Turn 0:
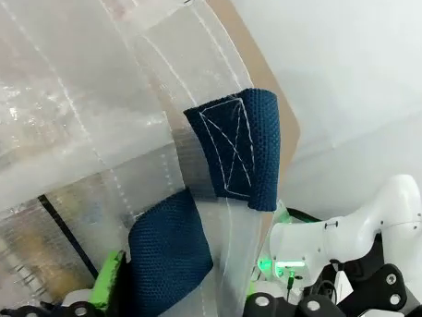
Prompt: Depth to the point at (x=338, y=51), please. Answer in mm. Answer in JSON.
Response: {"answer_mm": 1178}

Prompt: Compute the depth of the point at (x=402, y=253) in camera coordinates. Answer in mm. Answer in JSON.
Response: {"answer_mm": 626}

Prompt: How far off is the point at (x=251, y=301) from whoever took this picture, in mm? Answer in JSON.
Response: {"answer_mm": 103}

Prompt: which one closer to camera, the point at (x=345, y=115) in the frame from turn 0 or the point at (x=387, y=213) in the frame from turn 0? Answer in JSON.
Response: {"answer": "point at (x=387, y=213) in the frame from turn 0"}

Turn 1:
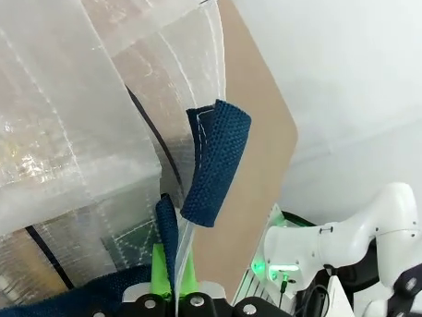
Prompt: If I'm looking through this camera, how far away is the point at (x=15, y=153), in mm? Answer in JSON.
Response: {"answer_mm": 238}

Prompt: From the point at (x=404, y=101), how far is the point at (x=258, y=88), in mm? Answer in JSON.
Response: {"answer_mm": 889}

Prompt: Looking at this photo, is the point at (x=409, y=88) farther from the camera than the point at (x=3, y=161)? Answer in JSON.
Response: {"answer": true}

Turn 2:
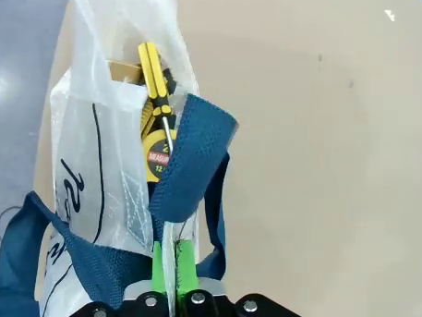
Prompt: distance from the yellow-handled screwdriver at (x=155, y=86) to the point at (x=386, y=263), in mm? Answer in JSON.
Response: {"answer_mm": 526}

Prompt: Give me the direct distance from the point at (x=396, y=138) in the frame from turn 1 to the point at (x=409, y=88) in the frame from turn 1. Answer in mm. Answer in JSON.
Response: {"answer_mm": 255}

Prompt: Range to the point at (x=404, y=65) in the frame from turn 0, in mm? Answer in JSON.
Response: {"answer_mm": 1126}

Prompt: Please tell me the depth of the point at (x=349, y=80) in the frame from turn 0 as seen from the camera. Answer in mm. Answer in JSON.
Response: {"answer_mm": 1244}

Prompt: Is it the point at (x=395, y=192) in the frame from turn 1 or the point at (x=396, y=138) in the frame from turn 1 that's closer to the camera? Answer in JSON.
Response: {"answer": "point at (x=395, y=192) in the frame from turn 1"}

